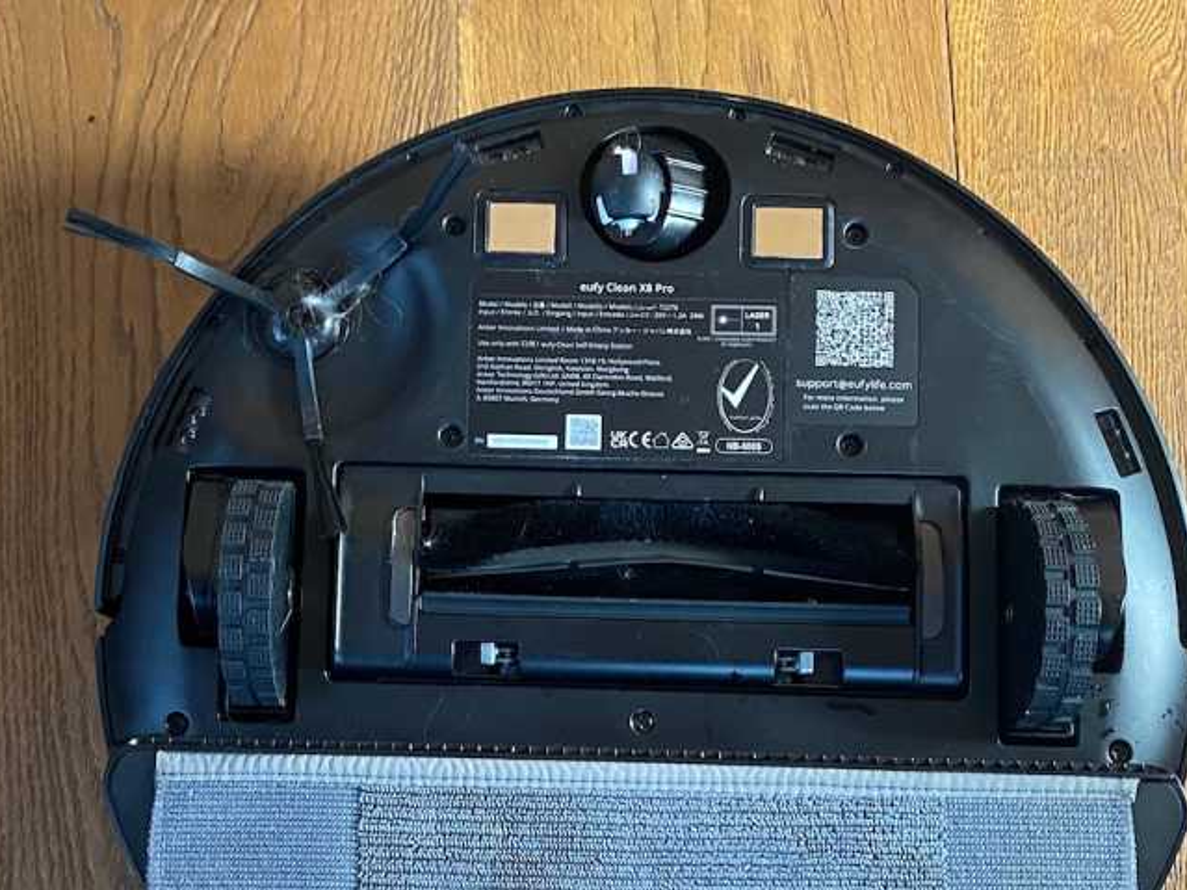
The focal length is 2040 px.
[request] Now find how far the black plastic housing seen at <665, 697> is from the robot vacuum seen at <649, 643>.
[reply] 0.019m
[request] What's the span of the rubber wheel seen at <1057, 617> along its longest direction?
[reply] 0.073m
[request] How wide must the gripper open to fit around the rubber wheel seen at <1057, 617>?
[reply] 0.027m
